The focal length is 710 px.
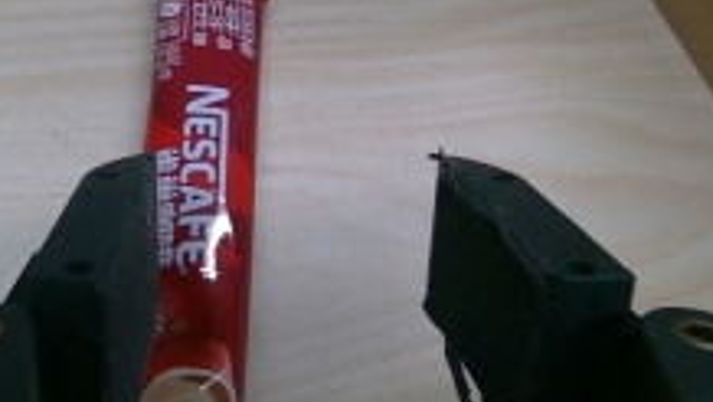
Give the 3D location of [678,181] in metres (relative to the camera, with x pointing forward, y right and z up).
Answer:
(0.173, 0.071, 0.005)

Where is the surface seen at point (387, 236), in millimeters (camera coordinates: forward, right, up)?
(146, 6, -7)

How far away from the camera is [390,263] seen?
0.14m

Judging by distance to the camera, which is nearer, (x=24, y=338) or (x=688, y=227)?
(x=24, y=338)

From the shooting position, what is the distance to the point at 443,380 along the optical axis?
5.29 inches

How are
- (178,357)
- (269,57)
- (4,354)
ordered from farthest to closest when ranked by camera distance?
(269,57)
(178,357)
(4,354)

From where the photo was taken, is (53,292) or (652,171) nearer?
(53,292)

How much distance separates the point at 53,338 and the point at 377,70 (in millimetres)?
113

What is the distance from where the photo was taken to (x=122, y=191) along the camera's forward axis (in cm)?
8.8

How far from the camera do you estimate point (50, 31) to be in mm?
150

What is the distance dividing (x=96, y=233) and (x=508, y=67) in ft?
0.41

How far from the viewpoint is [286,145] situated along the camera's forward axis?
5.93 inches

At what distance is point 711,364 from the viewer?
70 millimetres

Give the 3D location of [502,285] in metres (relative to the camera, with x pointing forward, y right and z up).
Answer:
(0.085, 0.016, -0.010)

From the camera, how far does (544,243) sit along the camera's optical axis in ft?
0.27

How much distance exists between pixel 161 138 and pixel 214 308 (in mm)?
37

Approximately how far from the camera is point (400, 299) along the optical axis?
14.0cm

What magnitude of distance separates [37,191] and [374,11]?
0.302 ft

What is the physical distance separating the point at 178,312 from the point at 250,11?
0.243ft

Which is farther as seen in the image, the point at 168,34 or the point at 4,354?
the point at 168,34

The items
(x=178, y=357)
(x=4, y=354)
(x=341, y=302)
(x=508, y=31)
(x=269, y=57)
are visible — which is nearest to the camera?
(x=4, y=354)

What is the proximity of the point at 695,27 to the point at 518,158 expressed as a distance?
6.6 centimetres

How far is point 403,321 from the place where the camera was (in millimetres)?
138
